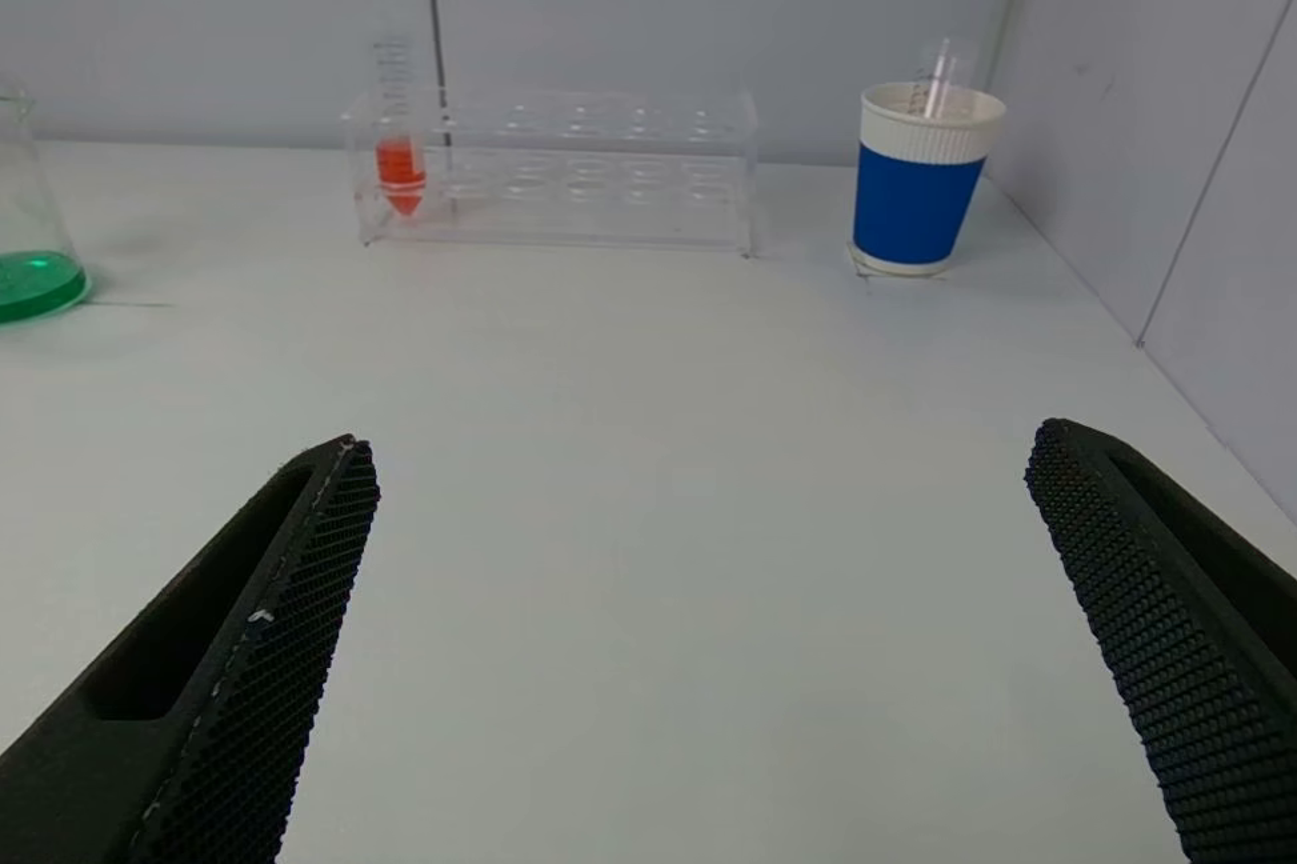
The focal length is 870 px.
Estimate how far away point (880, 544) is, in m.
0.32
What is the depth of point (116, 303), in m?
0.46
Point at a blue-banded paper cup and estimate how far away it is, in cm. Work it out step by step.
Location: (923, 151)
Endpoints: (920, 275), (932, 111)
Size in pixels = sqrt((932 - 920)**2 + (275 - 111)**2) = 164 px
Actual size ~ 9.3 cm
Depth = focal length * actual size / size in pixels = 870 * 9.3 / 164 = 49.3 cm
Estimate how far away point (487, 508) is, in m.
0.33
